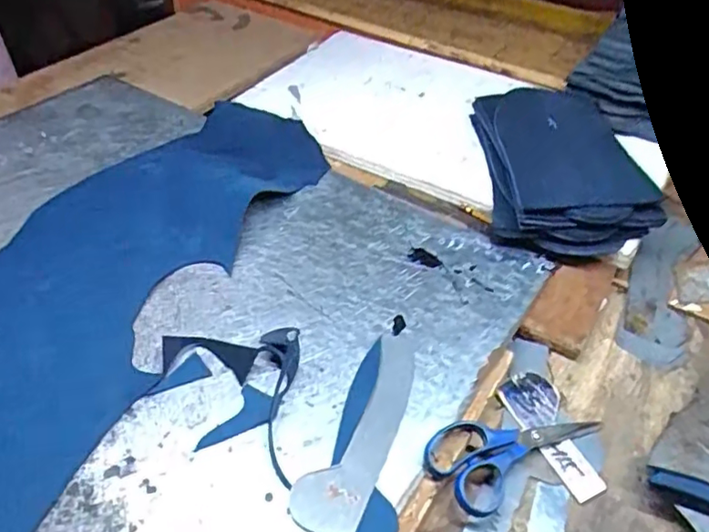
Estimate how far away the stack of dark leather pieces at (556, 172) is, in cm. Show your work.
Edge pixels: (493, 192), (662, 192)
Physical size across the view ~ 21.1 cm
Size in the image = 662 - 493 = 169 px
Focal length ~ 590 px
Distance from the camera = focal length * physical size / size in the image = 590 * 21.1 / 169 = 73.7 cm
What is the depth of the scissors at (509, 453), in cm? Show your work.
Edge pixels: (473, 517), (593, 421)
Physical size across the view ~ 13.2 cm
Size in the image = sqrt((593 - 473)**2 + (517 - 421)**2) = 154 px
Distance from the camera = focal length * physical size / size in the image = 590 * 13.2 / 154 = 50.6 cm
